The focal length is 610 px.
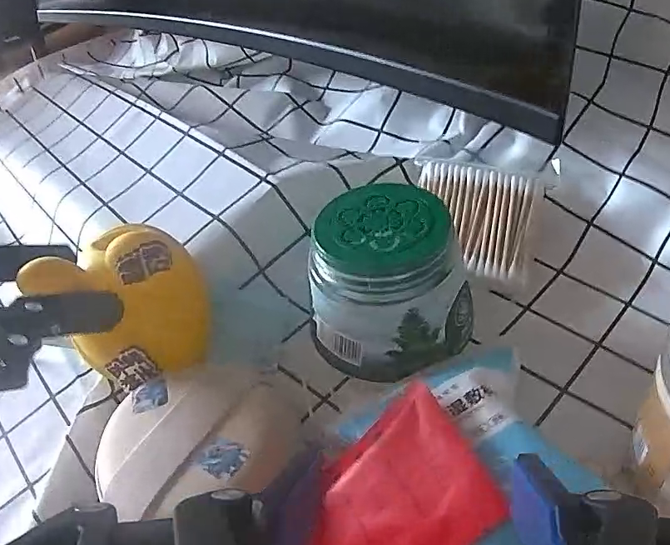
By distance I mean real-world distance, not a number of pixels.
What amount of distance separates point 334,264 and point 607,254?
186 mm

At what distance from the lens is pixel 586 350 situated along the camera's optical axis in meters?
0.316

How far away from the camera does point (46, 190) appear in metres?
0.468

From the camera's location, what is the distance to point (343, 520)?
23.5 cm

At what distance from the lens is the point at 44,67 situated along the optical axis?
0.754m

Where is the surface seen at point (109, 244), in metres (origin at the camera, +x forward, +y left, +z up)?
(0.289, 0.111, 0.015)

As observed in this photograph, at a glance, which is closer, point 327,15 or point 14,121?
point 327,15

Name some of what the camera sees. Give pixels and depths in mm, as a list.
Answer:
- red packet (399, 501): 225 mm
- blue wipes pack (490, 417): 236 mm
- green-lidded jar (386, 284): 270 mm
- beige case (191, 451): 248 mm
- cotton swab box (482, 209): 362 mm

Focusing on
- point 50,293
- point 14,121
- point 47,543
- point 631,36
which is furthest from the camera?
point 14,121

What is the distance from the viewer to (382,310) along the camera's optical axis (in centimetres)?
27.5

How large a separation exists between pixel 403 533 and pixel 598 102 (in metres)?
0.310

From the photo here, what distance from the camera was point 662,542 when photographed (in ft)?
0.244

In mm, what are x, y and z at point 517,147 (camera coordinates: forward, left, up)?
(396, -120, 85)

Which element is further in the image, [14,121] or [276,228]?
[14,121]

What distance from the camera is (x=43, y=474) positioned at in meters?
0.301

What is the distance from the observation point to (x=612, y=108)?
1.221 ft

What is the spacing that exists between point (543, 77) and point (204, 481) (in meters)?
0.253

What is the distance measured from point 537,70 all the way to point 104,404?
0.962 ft
